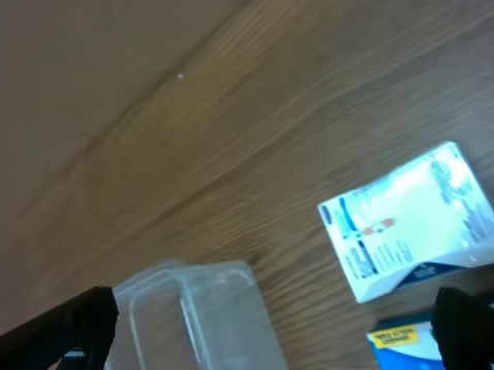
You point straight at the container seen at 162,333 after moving 0.13 metres left and 0.27 metres down.
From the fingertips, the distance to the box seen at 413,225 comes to 0.16 metres.
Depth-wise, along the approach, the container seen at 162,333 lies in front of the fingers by 0.22 metres.
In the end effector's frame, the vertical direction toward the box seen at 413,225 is down.
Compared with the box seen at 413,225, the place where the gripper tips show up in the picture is lower.
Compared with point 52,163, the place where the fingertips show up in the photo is lower.
